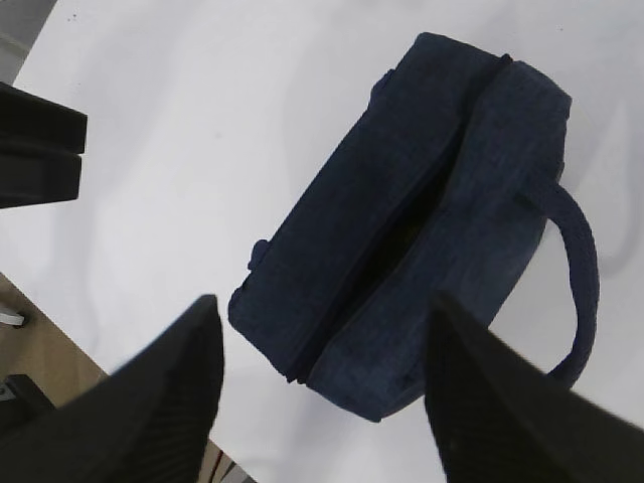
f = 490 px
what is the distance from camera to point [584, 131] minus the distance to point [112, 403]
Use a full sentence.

The depth offset of point [584, 131] relative to point [112, 403] is 12.0 in.

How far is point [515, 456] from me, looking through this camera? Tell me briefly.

Along the camera's viewing axis, point [515, 456] is 2.7 in out.

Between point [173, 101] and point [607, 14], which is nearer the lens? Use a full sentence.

Out of point [607, 14] and point [173, 101], closest to the camera is point [607, 14].

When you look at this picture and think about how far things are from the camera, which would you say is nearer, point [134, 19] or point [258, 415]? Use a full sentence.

Between point [134, 19] and point [258, 415], the one closer to the camera is point [258, 415].

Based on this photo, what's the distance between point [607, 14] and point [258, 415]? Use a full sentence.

Point [258, 415] lies at a distance from point [607, 14] of about 17.6 in.

